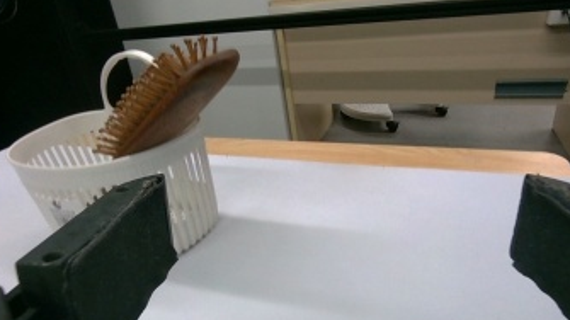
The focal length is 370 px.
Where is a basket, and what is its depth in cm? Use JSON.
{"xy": [68, 174], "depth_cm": 25.0}
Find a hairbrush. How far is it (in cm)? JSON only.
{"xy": [165, 97], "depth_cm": 23.3}
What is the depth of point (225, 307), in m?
0.26
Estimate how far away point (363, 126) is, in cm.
204.5
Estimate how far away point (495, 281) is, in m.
0.25
